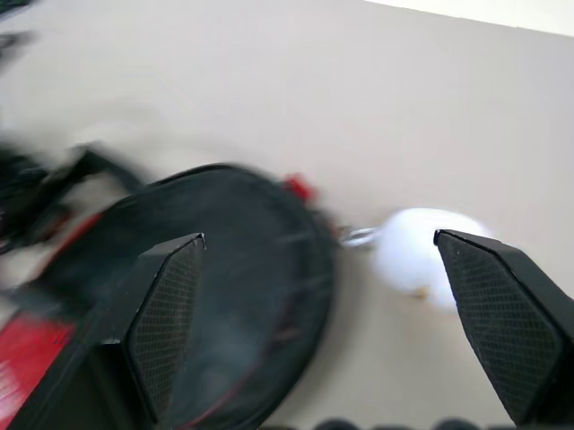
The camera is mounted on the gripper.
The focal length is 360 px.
Prompt: Could you estimate how far point [475, 335] is from the camera?
a: 84 mm
b: 53 mm
c: 133 mm
d: 34 mm
Response: a

Prompt: Is it point [109, 325] or point [466, 257] that's closer to the camera?
a: point [466, 257]
b: point [109, 325]
Response: b

Prompt: What's the straight distance from point [166, 262] over to point [175, 280], in mm?
Response: 6 mm.

Prompt: Taking depth into account, what's the distance between point [475, 335] and point [145, 347]?
a: 104 mm
b: 74 mm
Response: b

Prompt: In this picture, how far from the camera is point [166, 262]?
a: 76 mm
b: 337 mm
c: 160 mm
d: 708 mm
Response: a

Prompt: Point [109, 325] from point [466, 257], distance?
a: 81 mm
b: 120 mm
Response: a

Prompt: Camera-to-point [169, 256] range?
a: 146 mm
b: 78 mm
Response: b

